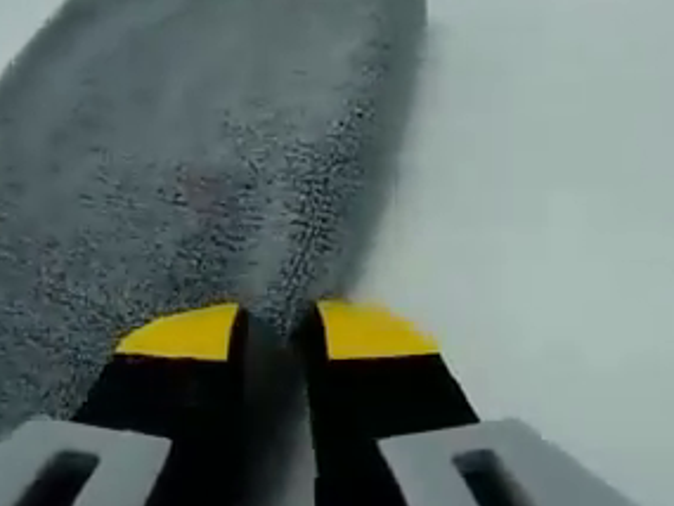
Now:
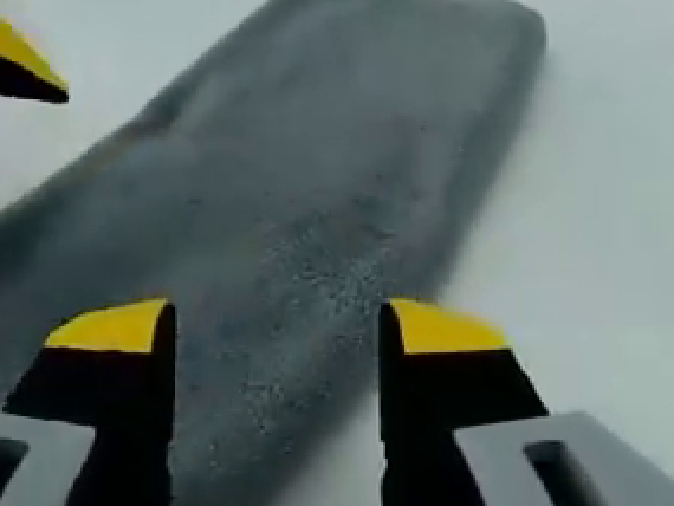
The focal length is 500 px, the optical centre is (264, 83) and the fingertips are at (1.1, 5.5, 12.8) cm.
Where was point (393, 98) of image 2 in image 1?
[229, 106]
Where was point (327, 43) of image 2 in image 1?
[121, 67]
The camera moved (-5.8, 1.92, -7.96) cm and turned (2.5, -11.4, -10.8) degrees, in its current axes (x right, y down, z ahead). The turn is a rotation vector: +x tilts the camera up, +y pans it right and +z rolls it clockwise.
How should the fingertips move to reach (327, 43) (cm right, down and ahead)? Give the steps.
In image 1: (121, 67)
Lens distortion: small
Without the rotation = (121, 67) rotated by (-2.5, 11.4, 10.8) degrees = (227, 73)
Parallax in x = 227 - 327 = -100 px
Pixels from centre = 227 - 264 = -37 px
Depth = (focal length * move right - pixels from centre * move ahead) / parallax = (500 * (-5.8) - (-37) * (-7.96)) / (-100) = (-2900 - 294.52) / (-100) = -3194.52 / (-100) = 31.9 cm
Right of the camera = (x - centre x) * depth / focal length = (327 - 264) * 31.9 / 500 = 4.0 cm
Down from the camera = (y - centre y) * depth / focal length = (43 - 83) * 31.9 / 500 = -2.6 cm
From the fingertips = (right, down, depth) - fingertips = (4.0, -2.6, 31.9) - (1.1, 5.5, 12.8) = (2.9, -8.1, 19.1) cm
Is that point where the fingertips would close? no
